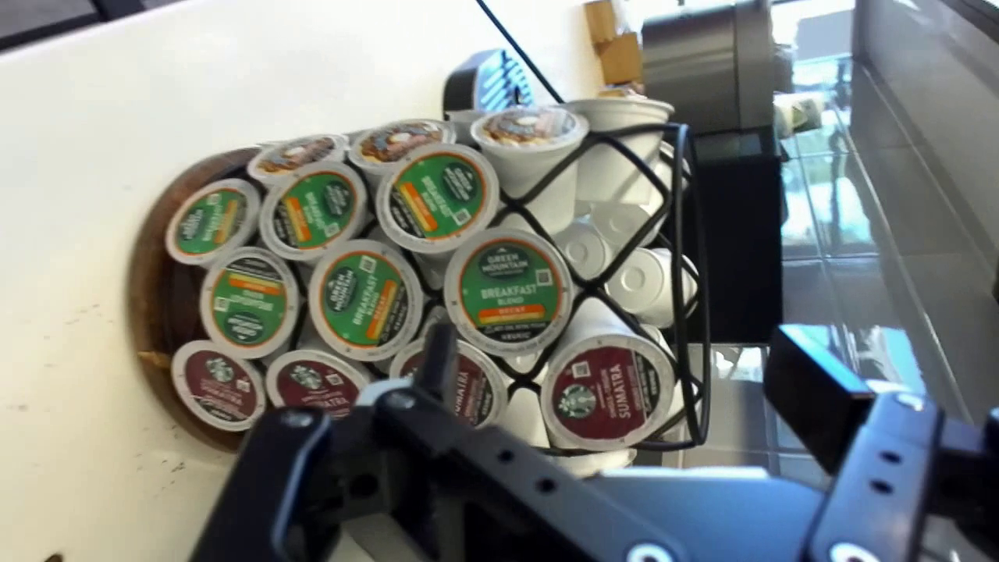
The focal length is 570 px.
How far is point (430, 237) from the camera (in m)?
0.224
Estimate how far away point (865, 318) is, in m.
0.830
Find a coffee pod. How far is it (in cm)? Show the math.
Location: (213, 223)
Edges: (167, 252), (257, 194)
Apparent size = √((257 - 167)² + (252 - 194)²) = 107 px
Actual size ≈ 5.0 cm
Depth = focal length · actual size / apparent size = 570 · 5.0 / 107 = 26.6 cm
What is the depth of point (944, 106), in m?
1.020
